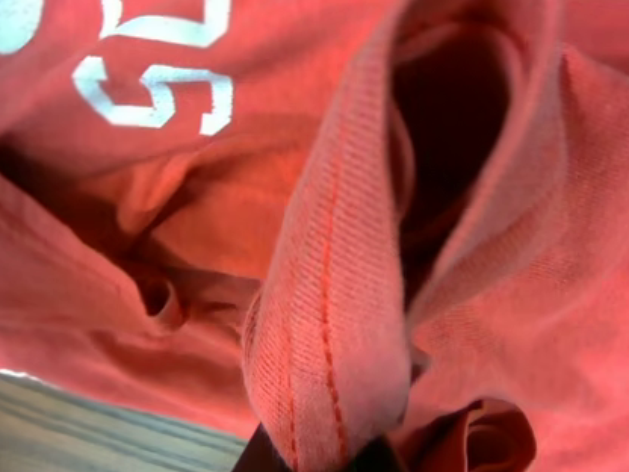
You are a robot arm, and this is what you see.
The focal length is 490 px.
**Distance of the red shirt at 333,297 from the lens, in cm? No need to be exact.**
7 centimetres

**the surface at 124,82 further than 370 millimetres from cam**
no

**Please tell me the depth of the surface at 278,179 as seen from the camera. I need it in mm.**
163 millimetres

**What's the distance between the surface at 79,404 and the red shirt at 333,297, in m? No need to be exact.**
0.23 metres

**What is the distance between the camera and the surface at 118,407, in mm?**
243 millimetres

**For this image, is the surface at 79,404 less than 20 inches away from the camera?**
yes

